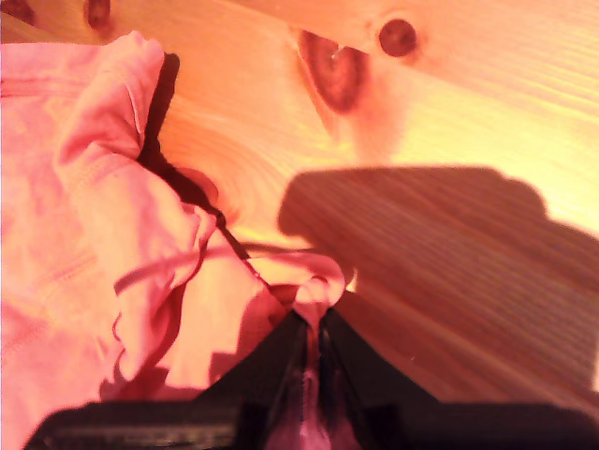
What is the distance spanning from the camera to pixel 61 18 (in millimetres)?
222

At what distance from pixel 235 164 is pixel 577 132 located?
126 millimetres

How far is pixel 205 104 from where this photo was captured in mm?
189

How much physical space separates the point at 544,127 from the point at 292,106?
9.3 centimetres

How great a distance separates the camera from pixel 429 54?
16.0cm

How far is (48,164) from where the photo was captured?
0.19 metres

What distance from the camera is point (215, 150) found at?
18.4cm

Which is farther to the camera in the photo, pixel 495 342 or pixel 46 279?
pixel 46 279

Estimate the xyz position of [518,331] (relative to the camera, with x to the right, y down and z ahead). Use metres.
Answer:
(0.070, 0.035, 0.140)

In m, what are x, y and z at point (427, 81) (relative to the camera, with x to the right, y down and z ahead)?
(0.045, -0.054, 0.159)

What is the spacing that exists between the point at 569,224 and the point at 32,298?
8.03 inches

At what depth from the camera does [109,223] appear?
0.501 feet

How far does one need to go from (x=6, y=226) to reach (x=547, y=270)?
213mm

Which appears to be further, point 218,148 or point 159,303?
point 218,148

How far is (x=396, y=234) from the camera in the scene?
0.16 metres

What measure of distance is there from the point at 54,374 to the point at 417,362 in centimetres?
13.9

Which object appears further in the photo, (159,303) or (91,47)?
(91,47)

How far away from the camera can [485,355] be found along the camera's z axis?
0.468 ft

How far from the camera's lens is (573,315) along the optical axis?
13.6 cm

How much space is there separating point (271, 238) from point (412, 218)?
5.5 cm

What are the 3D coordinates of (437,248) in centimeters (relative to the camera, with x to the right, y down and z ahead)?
(4.7, 0.8, 15.1)
